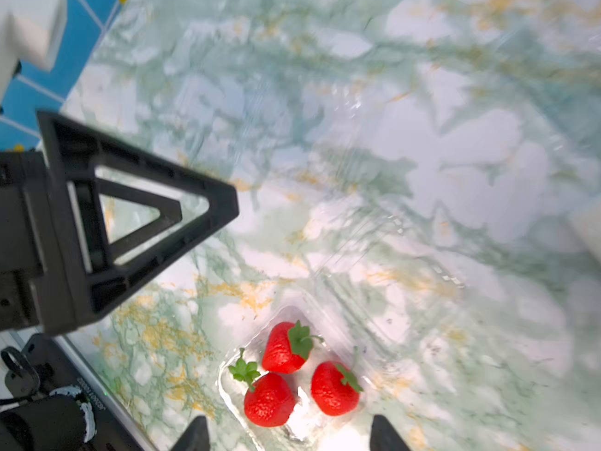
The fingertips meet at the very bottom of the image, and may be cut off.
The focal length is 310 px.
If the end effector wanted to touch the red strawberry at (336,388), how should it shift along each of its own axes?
right 4.1 centimetres, down 10.1 centimetres, forward 10.7 centimetres
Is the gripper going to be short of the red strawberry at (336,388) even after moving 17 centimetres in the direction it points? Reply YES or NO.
NO
